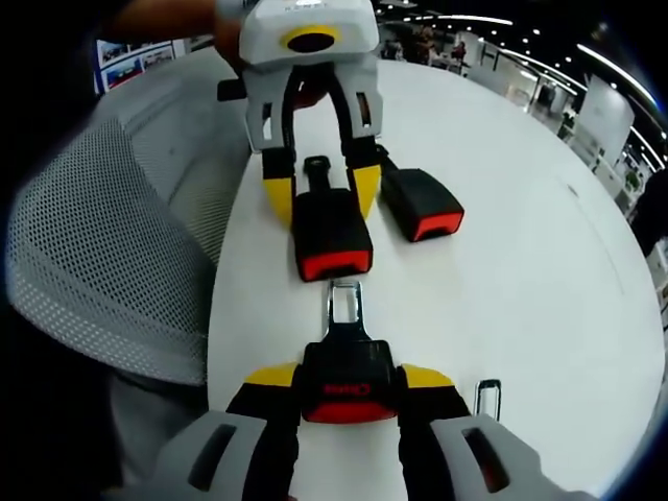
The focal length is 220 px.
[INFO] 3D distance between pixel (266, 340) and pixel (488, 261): 0.193 metres.
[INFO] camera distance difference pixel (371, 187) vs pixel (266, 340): 0.033 metres.
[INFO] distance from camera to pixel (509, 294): 0.148 metres.
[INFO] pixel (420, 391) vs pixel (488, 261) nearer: Pixel (420, 391).
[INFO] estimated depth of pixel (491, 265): 0.165 metres.
